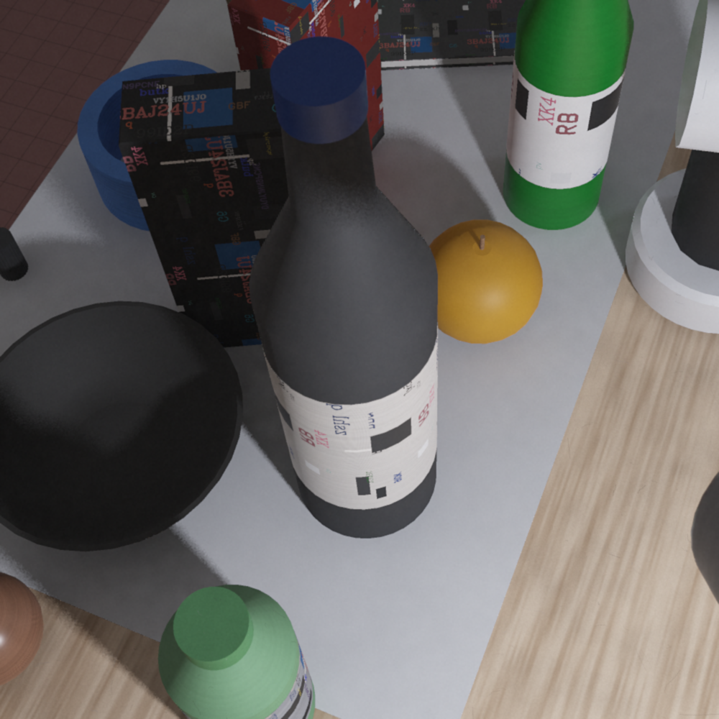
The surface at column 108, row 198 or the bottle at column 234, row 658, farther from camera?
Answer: surface at column 108, row 198
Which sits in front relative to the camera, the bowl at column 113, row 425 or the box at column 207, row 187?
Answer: box
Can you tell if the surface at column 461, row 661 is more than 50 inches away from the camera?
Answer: No.
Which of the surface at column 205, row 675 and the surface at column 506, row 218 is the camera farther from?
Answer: surface at column 506, row 218
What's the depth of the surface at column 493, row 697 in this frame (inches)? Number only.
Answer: 21.4
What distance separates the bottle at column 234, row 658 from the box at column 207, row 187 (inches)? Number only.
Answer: 8.6
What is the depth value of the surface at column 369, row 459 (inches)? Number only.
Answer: 19.9
